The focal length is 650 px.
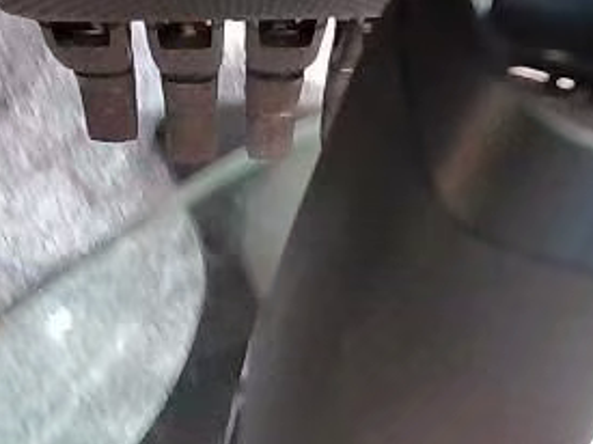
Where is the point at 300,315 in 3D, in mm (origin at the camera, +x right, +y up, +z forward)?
(0, -11, 77)

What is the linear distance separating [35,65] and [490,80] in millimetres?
591

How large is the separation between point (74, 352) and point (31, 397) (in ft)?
0.201

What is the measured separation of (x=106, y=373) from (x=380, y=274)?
2.269 ft

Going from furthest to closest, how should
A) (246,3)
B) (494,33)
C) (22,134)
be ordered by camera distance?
(22,134) → (246,3) → (494,33)

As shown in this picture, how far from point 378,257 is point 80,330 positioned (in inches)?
26.09

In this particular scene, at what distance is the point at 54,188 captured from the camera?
615mm

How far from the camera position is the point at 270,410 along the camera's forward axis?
0.087 meters

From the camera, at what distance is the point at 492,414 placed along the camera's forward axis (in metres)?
0.067

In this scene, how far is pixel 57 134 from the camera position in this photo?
60.0 centimetres

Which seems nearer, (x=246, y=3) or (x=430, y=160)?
(x=430, y=160)

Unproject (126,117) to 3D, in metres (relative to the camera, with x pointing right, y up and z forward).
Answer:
(-0.043, 0.026, 0.159)

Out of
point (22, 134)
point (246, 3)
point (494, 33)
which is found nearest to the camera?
point (494, 33)

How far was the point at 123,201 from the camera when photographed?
2.147 ft

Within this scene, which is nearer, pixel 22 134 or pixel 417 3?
pixel 417 3

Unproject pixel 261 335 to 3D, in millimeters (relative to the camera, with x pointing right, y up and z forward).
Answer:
(-5, -15, 90)

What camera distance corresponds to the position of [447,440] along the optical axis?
7.1cm

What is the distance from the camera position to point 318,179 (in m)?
0.075

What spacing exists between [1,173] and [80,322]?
17.9cm

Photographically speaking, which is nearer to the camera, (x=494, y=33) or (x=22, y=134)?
(x=494, y=33)

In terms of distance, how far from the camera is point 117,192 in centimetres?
64.9

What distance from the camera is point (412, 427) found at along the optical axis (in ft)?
0.234

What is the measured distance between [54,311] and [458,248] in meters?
0.655
